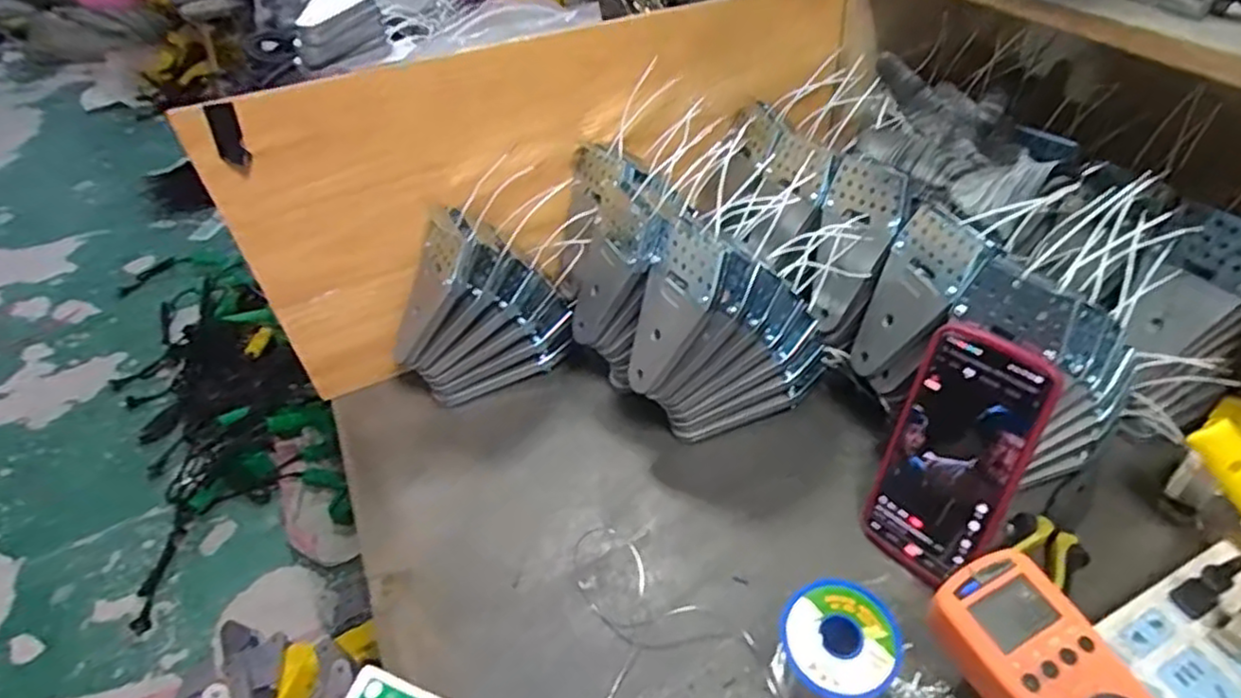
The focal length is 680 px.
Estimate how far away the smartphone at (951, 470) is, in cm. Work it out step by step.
Opposite edges: (1010, 340), (908, 572)
Real span parallel to the image plane: about 16.6 cm
Span in pixels = sqrt((1010 - 908)^2 + (572 - 340)^2) = 253 px
Distance = focal length * real span / span in pixels = 680 * 16.6 / 253 = 44.6 cm
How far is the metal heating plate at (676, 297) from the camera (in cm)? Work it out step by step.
Opposite edges: (701, 226), (639, 394)
Real span parallel to the image plane: about 13.2 cm
Span in pixels = sqrt((701 - 639)^2 + (394 - 226)^2) = 179 px
Distance = focal length * real span / span in pixels = 680 * 13.2 / 179 = 50.1 cm
